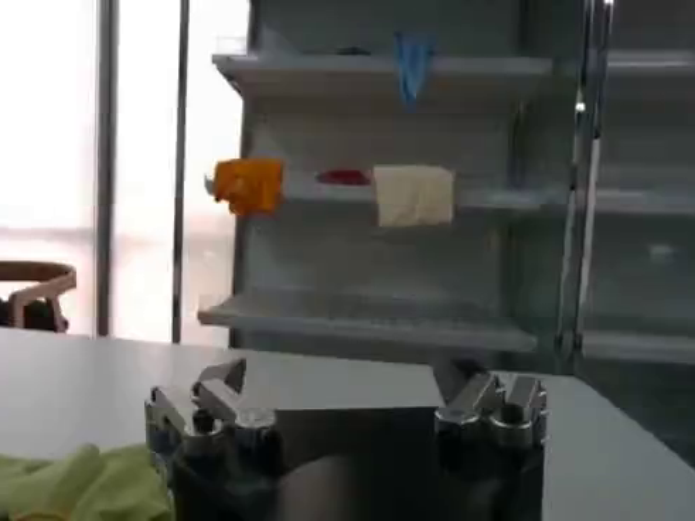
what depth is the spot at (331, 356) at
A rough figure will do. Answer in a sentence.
Seen from the camera, the spot at (331, 356) lies at a depth of 1.59 m.
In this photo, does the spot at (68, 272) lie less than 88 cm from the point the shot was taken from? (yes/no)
no
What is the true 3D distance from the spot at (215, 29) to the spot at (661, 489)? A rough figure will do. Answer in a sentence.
The 3D distance between the spot at (215, 29) and the spot at (661, 489) comes to 1.95 m.
